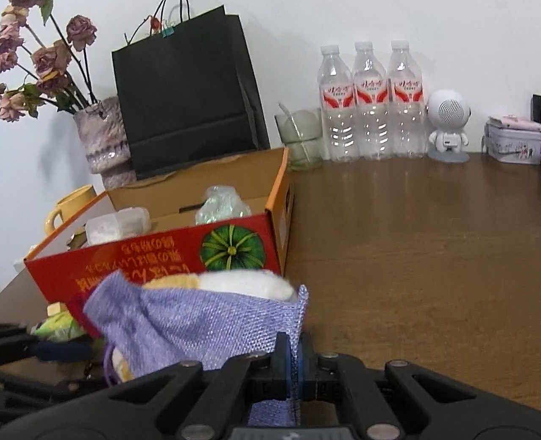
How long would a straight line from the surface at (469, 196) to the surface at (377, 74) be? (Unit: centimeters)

Roughly 27.0 centimeters.

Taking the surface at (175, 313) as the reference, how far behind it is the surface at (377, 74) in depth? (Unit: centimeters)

Roughly 33.9 centimeters.

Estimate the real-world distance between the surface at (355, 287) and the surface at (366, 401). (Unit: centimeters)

Roughly 19.9 centimeters.

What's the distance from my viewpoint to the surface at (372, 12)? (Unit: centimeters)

Roughly 47.7 centimeters.

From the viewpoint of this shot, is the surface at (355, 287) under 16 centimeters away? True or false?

False.

